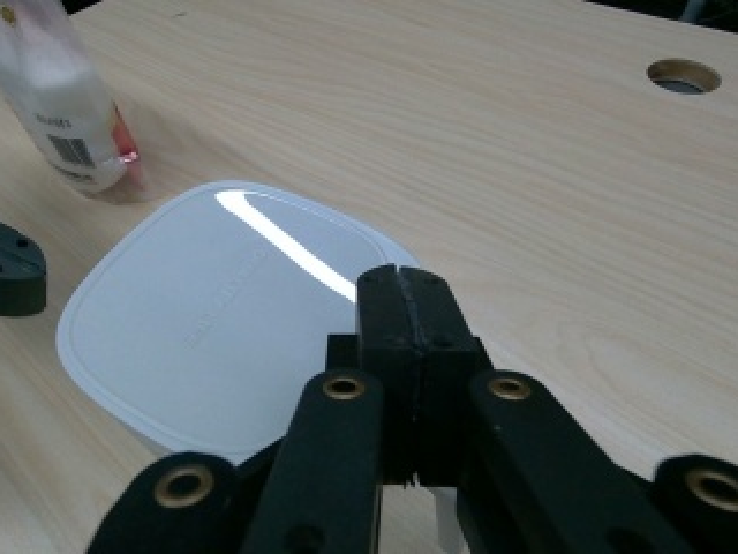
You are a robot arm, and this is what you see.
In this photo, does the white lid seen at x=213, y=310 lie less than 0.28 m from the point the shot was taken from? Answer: yes
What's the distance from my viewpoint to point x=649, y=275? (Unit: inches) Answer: about 10.5 in
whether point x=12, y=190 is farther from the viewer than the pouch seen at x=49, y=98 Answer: yes
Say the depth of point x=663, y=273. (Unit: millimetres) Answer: about 266 mm
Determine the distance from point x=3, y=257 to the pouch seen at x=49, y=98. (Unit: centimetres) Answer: about 15.7 cm
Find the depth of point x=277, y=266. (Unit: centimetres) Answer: about 12.6 cm
